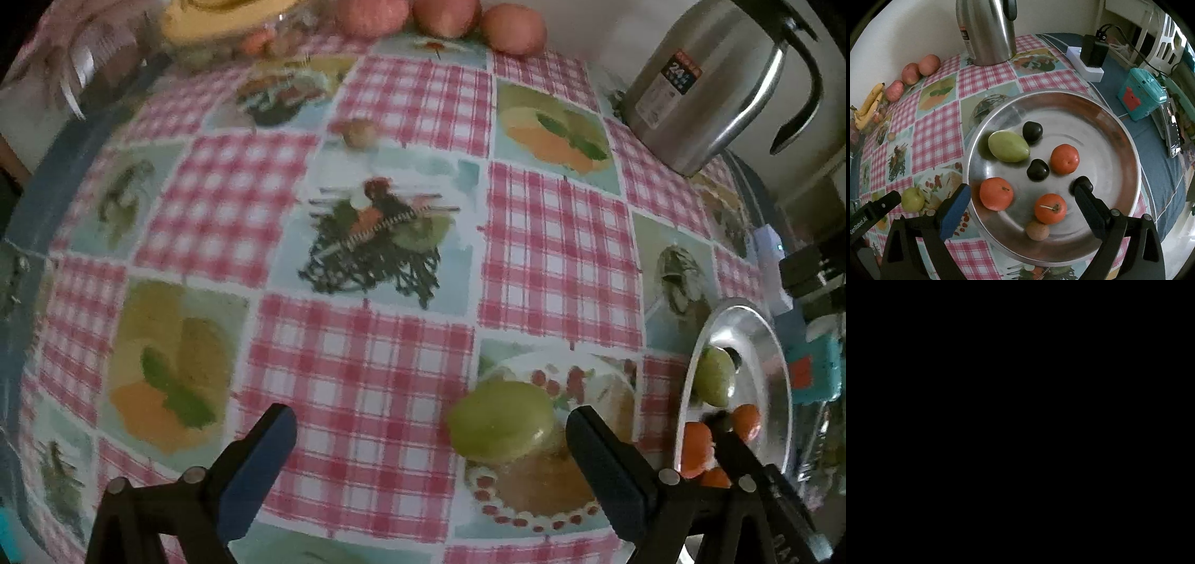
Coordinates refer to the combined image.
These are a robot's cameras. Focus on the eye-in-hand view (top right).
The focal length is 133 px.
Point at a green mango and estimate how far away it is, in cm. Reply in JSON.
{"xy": [1008, 146], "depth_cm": 15.5}
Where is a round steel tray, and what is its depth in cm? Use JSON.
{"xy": [1128, 137], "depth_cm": 14.6}
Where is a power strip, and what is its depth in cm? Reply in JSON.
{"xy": [1091, 74], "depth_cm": 21.6}
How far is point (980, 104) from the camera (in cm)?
22.4
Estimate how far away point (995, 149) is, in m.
0.158
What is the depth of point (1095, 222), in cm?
6.7
